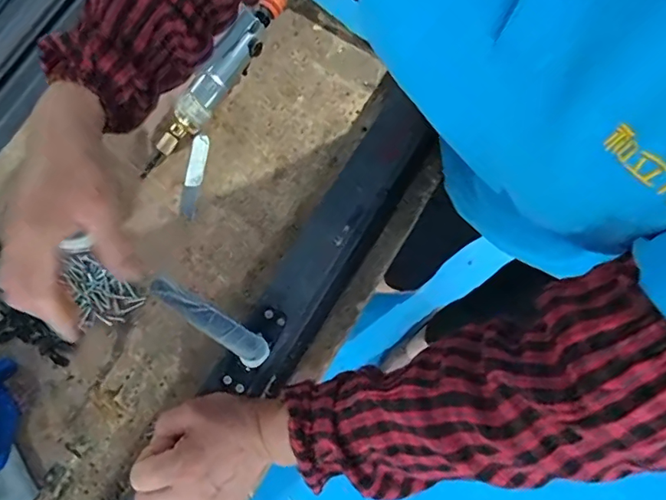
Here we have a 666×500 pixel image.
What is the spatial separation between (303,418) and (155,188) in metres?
0.316

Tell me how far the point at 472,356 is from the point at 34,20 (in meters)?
0.560

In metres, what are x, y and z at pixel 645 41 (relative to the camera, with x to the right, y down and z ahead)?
(0.116, -0.080, 0.210)

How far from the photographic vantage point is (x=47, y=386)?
464 millimetres

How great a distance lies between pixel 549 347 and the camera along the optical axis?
0.905 feet

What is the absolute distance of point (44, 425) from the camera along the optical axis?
1.493 feet

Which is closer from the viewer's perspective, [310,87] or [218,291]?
[218,291]

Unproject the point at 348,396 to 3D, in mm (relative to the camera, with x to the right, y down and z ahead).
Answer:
(8, 105, 352)

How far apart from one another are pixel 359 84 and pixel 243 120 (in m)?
0.149

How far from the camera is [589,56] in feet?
0.756

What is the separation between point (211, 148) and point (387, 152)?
0.204 m

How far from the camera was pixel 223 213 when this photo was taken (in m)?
0.541

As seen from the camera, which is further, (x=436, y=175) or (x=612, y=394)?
(x=436, y=175)

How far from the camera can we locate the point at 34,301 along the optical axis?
0.309 m

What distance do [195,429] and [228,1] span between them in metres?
0.354

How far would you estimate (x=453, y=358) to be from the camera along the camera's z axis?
0.319m

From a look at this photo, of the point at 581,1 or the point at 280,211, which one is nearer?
the point at 581,1

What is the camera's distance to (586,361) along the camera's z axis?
247 millimetres

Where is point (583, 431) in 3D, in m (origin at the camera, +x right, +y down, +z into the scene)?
(0.113, 0.084, 0.250)

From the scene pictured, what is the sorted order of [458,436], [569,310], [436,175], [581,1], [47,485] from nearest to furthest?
[581,1], [569,310], [458,436], [47,485], [436,175]

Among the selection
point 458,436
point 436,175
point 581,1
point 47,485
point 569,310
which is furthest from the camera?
point 436,175

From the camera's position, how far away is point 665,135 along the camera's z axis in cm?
22.1

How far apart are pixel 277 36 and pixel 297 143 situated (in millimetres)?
144
